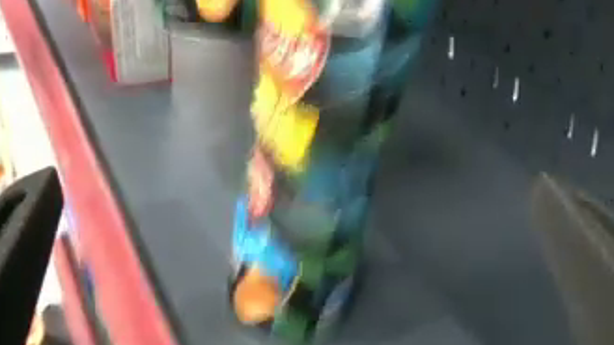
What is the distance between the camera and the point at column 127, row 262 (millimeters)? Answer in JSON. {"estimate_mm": 344}
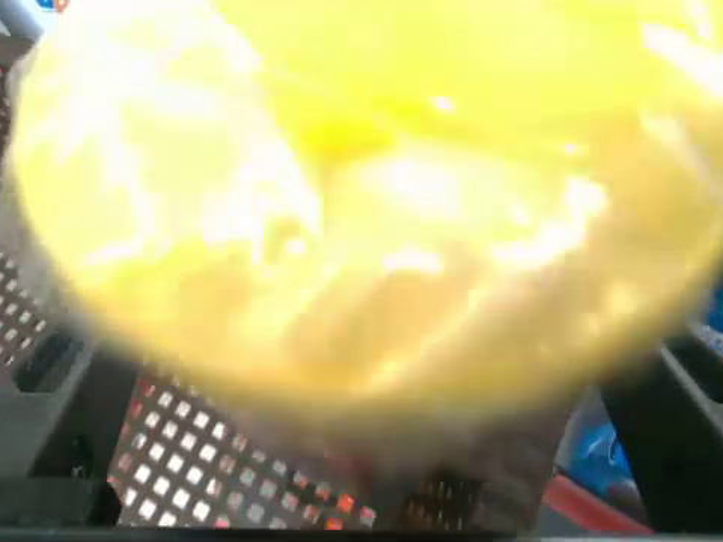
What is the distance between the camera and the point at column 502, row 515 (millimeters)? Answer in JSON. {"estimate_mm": 154}
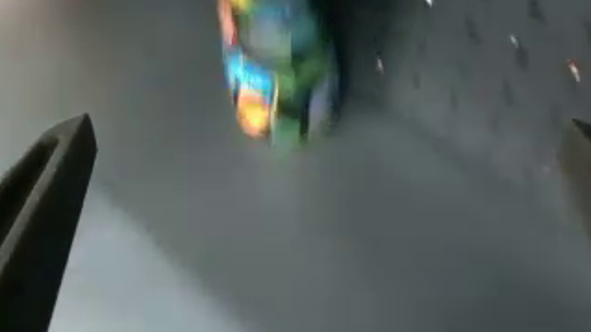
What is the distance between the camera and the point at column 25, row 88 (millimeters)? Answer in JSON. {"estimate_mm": 405}
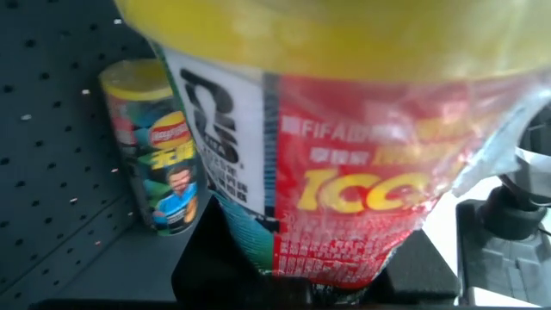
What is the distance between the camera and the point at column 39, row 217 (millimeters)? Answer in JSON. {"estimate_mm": 243}
